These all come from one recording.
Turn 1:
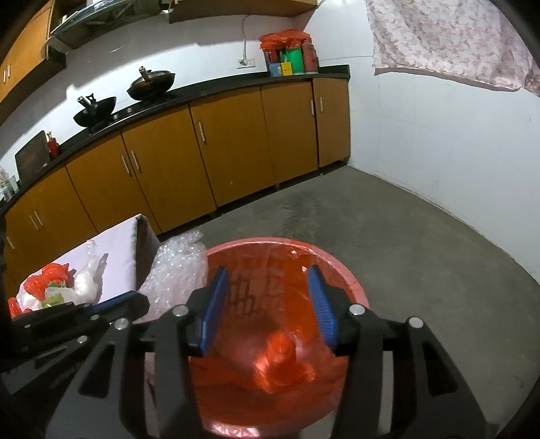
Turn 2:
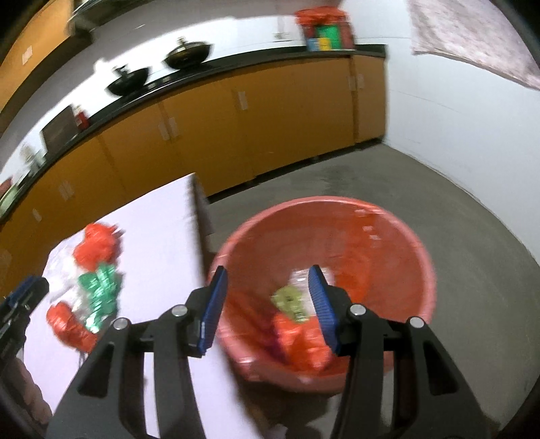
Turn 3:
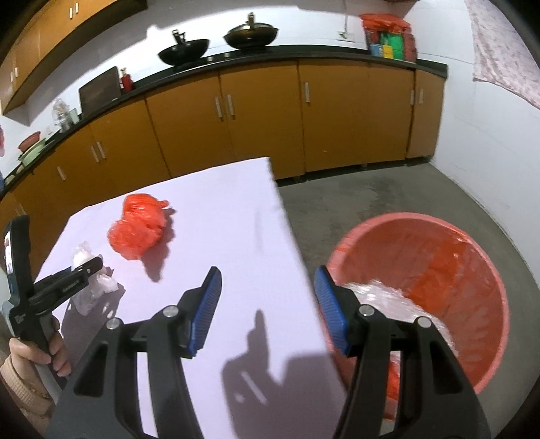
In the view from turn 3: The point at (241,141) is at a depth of 993 mm.
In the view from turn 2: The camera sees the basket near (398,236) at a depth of 252 mm.
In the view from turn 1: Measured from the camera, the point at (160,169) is 959 mm away.
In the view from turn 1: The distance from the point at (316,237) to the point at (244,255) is 746 mm.
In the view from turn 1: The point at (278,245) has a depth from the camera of 309 mm.
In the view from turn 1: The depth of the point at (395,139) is 1127 mm.
